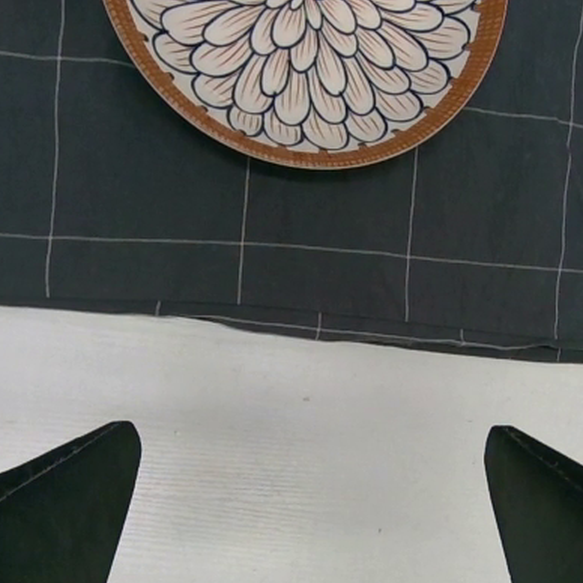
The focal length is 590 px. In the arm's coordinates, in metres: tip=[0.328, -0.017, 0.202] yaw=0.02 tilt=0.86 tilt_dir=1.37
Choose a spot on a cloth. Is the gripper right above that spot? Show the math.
Cloth: at (30, 178)
Where the gripper would land: (245, 383)
Offset right in the picture ~ -0.107 m
Offset up in the picture ~ 0.106 m
Picture right, in the arm's axes = (cos(yaw), sin(yaw)) = (cos(0.02), sin(0.02)) = (1.000, 0.020)
Picture up, in the arm's axes = (-sin(yaw), cos(yaw)) = (-0.020, 1.000)
Move = offset right * picture right + offset up * picture up = -0.107 * (1.000, 0.020) + 0.106 * (-0.020, 1.000) = (-0.109, 0.104) m
Goal = tip + move = (0.328, -0.017) + (-0.109, 0.104) = (0.219, 0.087) m
Length of the move = sqrt((-0.109)**2 + 0.104**2) = 0.151 m
Lined up (within 0.02 m)? 0.151 >= 0.02, so no
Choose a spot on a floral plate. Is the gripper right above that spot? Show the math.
Floral plate: at (301, 81)
Where the gripper would land: (245, 383)
Offset right in the picture ~ 0.029 m
Offset up in the picture ~ 0.162 m
Picture right, in the arm's axes = (cos(yaw), sin(yaw)) = (cos(0.02), sin(0.02)) = (1.000, 0.020)
Picture up, in the arm's axes = (-sin(yaw), cos(yaw)) = (-0.020, 1.000)
Move = offset right * picture right + offset up * picture up = 0.029 * (1.000, 0.020) + 0.162 * (-0.020, 1.000) = (0.026, 0.163) m
Goal = tip + move = (0.328, -0.017) + (0.026, 0.163) = (0.354, 0.146) m
Length of the move = sqrt(0.026**2 + 0.163**2) = 0.165 m
Lined up (within 0.02 m)? 0.165 >= 0.02, so no
